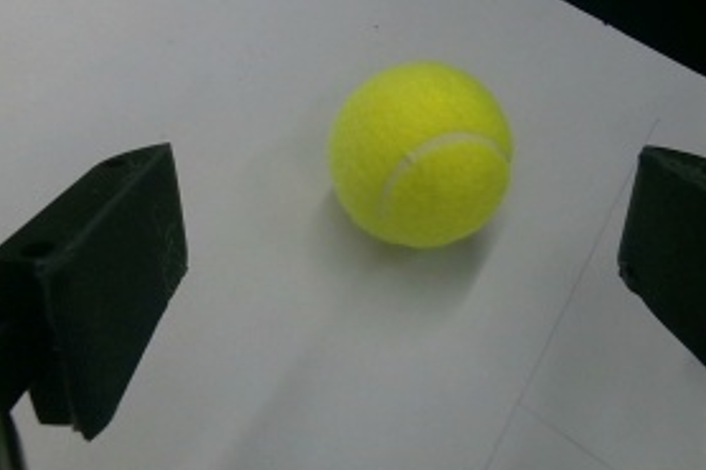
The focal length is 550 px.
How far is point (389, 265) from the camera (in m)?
0.214
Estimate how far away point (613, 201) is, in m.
0.257
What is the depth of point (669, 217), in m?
0.089
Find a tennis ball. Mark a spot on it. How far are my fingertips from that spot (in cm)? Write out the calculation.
Where the fingertips would meet: at (392, 199), depth ≈ 10.8 cm
Tennis ball: at (417, 143), depth ≈ 17.2 cm
Forward = object depth − fingertip depth = 17.2 − 10.8 = 6.4 cm
Right of the fingertips ≈ 1.1 cm
Down from the fingertips ≈ -2.0 cm
Distance = √(forward² + right² + down²) = √(6.4² + 1.1² + (-2.0)²) = 6.8 cm
